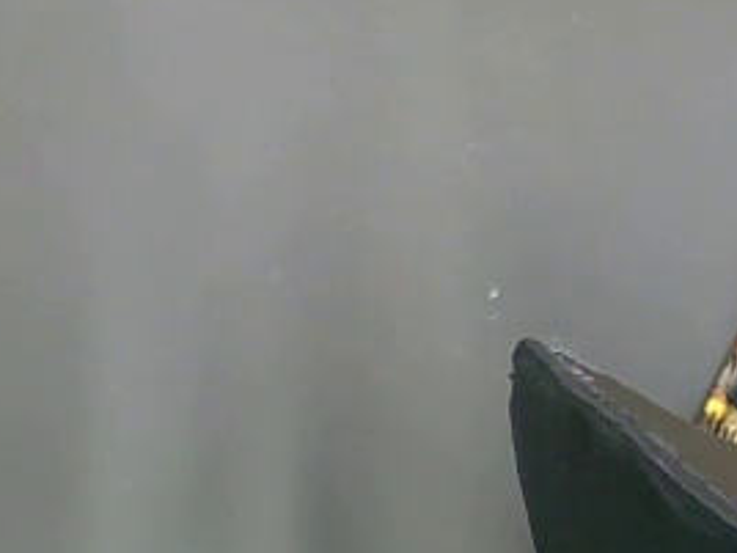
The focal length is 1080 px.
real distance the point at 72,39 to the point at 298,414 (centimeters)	12.6
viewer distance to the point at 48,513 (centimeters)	26.2
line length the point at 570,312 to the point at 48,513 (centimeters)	15.6
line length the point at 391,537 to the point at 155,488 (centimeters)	6.2
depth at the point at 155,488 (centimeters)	27.1
